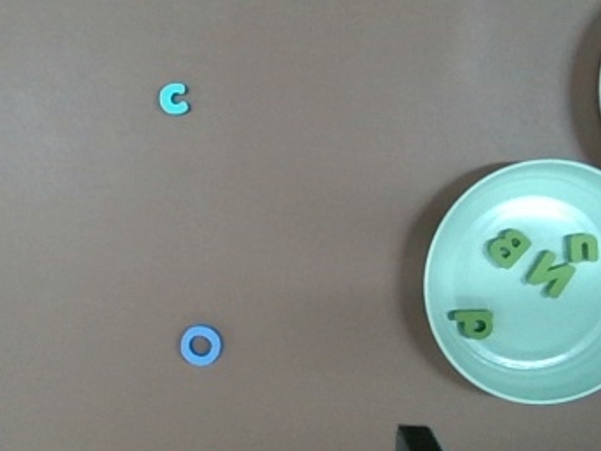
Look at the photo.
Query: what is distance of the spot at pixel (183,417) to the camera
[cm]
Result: around 56.1cm
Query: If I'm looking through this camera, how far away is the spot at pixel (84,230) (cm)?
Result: around 53.7cm
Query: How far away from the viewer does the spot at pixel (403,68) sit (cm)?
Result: around 55.5cm
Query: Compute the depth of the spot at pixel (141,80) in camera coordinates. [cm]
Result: around 53.1cm
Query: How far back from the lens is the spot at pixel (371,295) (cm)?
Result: around 57.0cm
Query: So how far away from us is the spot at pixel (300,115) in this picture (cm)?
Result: around 54.9cm
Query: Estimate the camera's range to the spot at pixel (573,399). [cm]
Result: around 59.9cm
